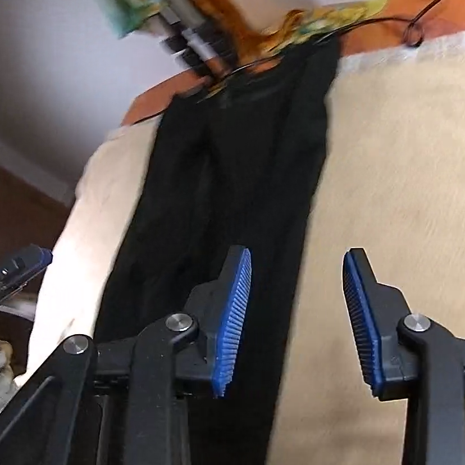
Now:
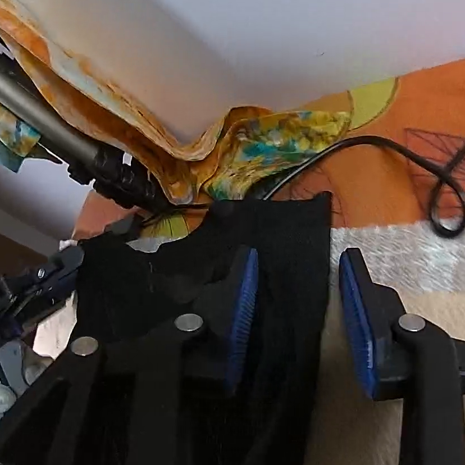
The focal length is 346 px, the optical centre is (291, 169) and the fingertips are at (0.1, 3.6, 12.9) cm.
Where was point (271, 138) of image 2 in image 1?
[317, 24]
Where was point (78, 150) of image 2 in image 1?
[188, 19]
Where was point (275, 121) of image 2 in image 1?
[321, 14]
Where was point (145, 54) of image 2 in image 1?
out of view
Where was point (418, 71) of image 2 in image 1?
out of view
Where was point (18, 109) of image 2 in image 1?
out of view
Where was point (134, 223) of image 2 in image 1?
[203, 87]
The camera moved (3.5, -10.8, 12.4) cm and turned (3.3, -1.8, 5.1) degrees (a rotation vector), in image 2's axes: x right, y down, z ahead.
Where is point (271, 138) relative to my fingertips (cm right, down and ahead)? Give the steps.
Match in image 1: (317, 24)
Lens distortion: too large to triangulate
Depth by eye ~ 20.1 cm
Right of the camera = (x - centre x) * depth / focal length = (271 - 291) * 20.1 / 346 = -1.2 cm
Down from the camera = (y - centre y) * depth / focal length = (138 - 169) * 20.1 / 346 = -1.8 cm
From the fingertips = (right, down, depth) - fingertips = (-1.2, -1.8, 20.1) - (0.1, 3.6, 12.9) = (-1.3, -5.4, 7.2) cm
Would the fingertips close on that exact spot? no
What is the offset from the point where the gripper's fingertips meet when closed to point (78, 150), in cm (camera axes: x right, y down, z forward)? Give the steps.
Match in image 1: (188, 19)
Lens distortion: too large to triangulate
Depth by eye ~ 18.9 cm
Right of the camera ~ -13.4 cm
Down from the camera ~ -1.2 cm
From the fingertips = (right, down, depth) - fingertips = (-13.4, -1.2, 18.9) - (0.1, 3.6, 12.9) = (-13.5, -4.8, 6.0) cm
Would the fingertips close on that exact spot? no
